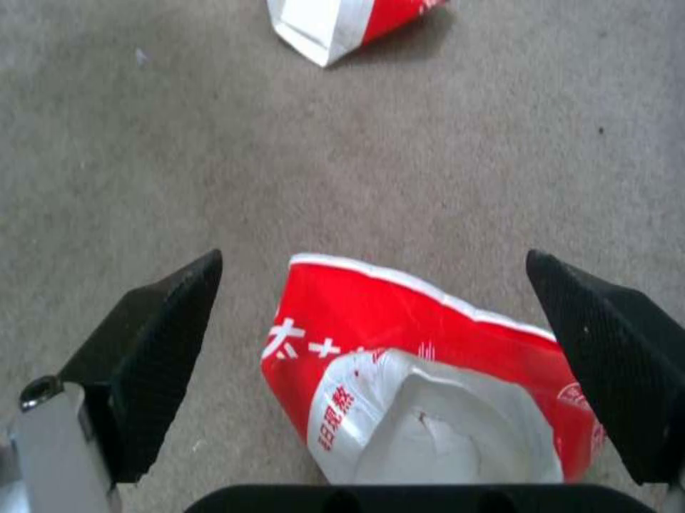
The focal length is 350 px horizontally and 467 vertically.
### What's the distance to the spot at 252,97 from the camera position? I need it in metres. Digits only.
0.259

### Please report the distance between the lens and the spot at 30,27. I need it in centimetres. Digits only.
26.5

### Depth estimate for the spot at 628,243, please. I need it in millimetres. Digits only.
233

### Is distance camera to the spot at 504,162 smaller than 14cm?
No.

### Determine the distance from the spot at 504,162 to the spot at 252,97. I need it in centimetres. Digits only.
18.8

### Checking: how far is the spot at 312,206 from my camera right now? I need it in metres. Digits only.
0.232

